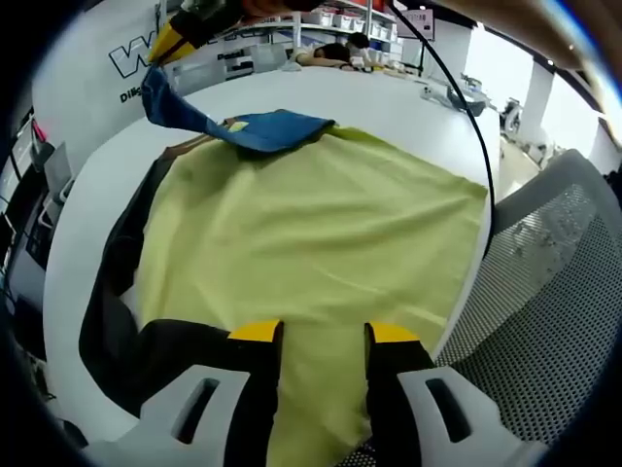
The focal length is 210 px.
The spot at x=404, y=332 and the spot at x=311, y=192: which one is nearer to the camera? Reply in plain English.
The spot at x=404, y=332, by the look of it.

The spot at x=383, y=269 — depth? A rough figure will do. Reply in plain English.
6 inches, roughly.

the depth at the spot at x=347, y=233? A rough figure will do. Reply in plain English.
Its depth is about 7 inches.

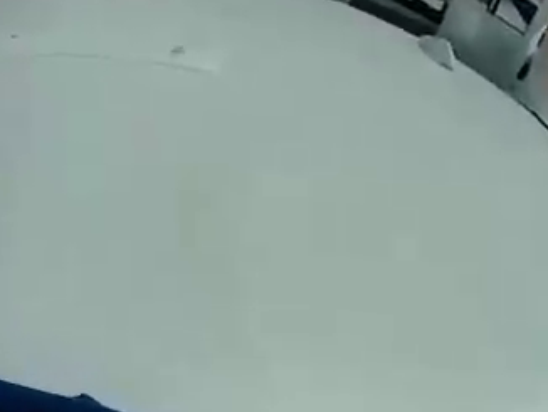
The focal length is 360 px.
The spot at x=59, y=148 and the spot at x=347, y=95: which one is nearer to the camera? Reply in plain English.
The spot at x=59, y=148, by the look of it.

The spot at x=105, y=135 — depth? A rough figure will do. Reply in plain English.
8 inches, roughly.

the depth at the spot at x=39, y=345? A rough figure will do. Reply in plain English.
Its depth is about 5 inches.

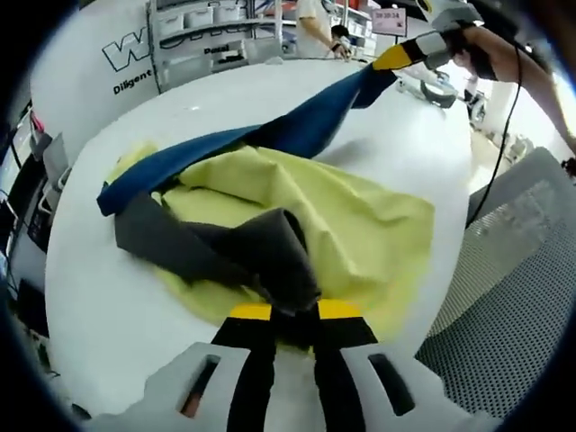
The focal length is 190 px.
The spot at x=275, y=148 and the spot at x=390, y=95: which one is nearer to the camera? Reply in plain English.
The spot at x=275, y=148, by the look of it.

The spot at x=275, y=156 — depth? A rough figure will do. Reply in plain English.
7 inches, roughly.

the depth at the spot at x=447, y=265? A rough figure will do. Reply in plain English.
Its depth is about 5 inches.

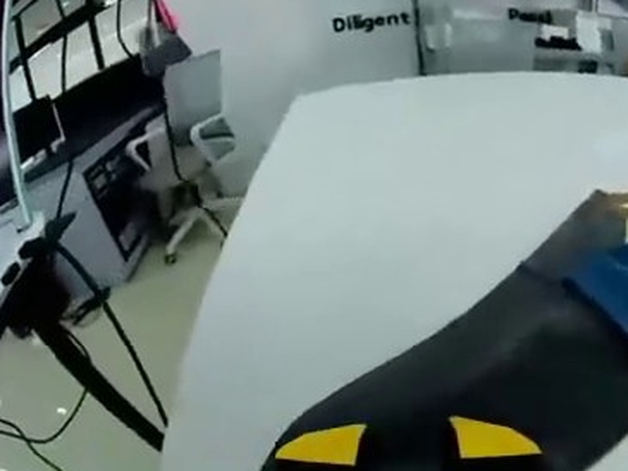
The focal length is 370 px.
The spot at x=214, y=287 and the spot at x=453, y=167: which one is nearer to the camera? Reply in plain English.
The spot at x=214, y=287, by the look of it.

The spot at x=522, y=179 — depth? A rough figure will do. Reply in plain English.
14 inches, roughly.

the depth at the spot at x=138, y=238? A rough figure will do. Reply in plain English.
Its depth is about 79 inches.

